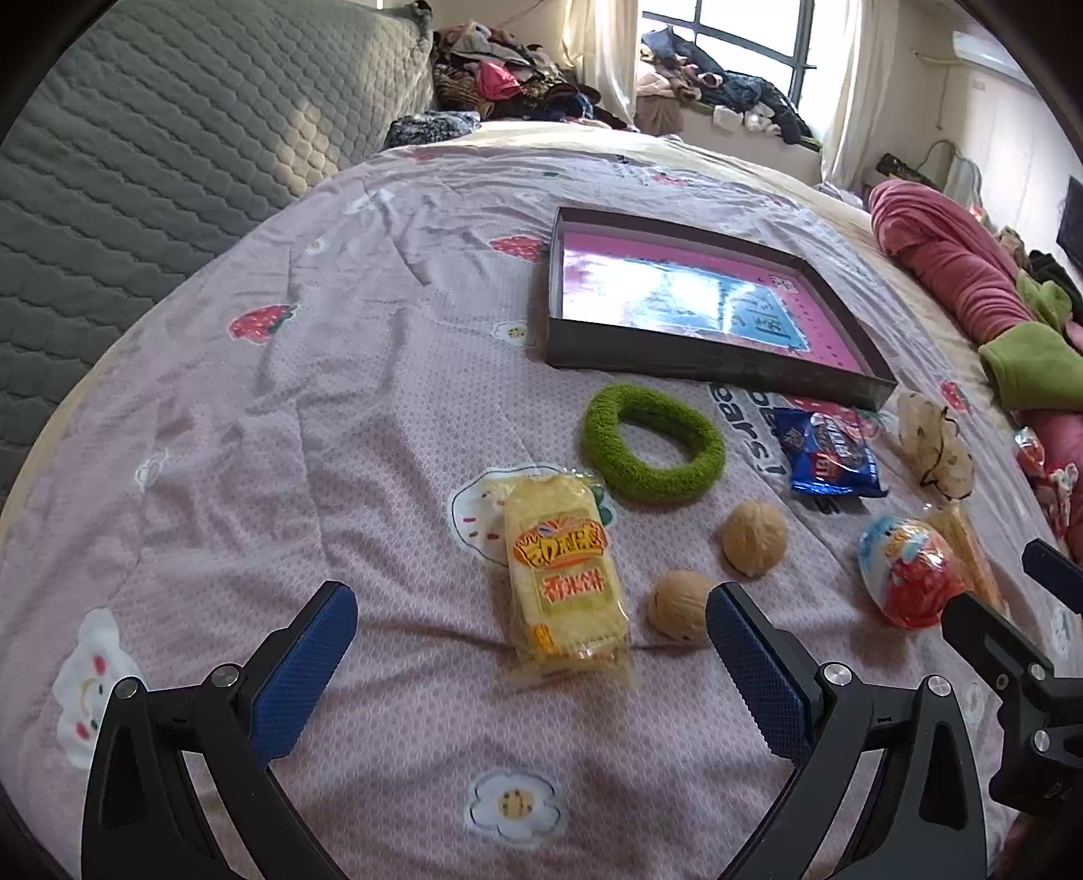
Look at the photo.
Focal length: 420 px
### With the yellow rice cracker pack as the goal, is the required motion of the blue packet to the left or to the right in the image?
A: right
B: left
B

### Is the yellow rice cracker pack narrow enough to fit between fingers that open to 5 cm?
A: No
B: Yes
B

